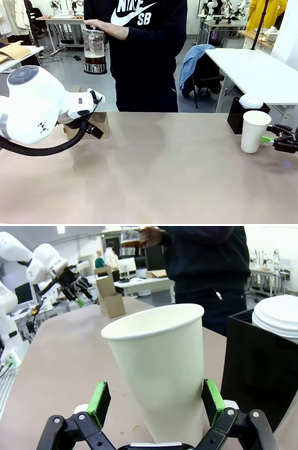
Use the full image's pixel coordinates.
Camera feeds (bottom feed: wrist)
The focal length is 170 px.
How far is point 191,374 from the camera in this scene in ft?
0.379

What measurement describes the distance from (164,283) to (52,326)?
145.9 centimetres

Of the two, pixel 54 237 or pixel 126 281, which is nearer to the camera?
pixel 126 281

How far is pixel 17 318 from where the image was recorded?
178.0 cm

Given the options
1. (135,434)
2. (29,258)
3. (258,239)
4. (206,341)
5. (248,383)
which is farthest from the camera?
(258,239)

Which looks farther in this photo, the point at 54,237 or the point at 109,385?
the point at 54,237

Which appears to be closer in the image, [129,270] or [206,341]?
[206,341]

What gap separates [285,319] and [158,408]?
0.507 ft

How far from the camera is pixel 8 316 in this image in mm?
659

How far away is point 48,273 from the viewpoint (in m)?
0.588

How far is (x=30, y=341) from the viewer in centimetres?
206.7

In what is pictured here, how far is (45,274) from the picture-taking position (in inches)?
22.99

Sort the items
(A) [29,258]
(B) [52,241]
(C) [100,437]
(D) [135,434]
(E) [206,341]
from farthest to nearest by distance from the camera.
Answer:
(B) [52,241] → (A) [29,258] → (E) [206,341] → (D) [135,434] → (C) [100,437]

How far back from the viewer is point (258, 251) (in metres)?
4.022

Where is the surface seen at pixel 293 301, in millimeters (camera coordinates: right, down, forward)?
(182, -51, 154)

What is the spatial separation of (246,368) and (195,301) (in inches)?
18.32

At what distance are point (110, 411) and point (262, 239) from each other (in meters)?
5.955

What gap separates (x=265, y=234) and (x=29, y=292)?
6.301m

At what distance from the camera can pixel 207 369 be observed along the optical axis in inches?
12.96

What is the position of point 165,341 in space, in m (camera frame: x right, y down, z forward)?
(0.010, -0.001, 0.095)

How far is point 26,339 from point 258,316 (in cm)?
263.1

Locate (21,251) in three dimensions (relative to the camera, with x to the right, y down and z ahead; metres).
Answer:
(-0.616, -0.434, 0.561)

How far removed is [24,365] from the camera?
459 mm
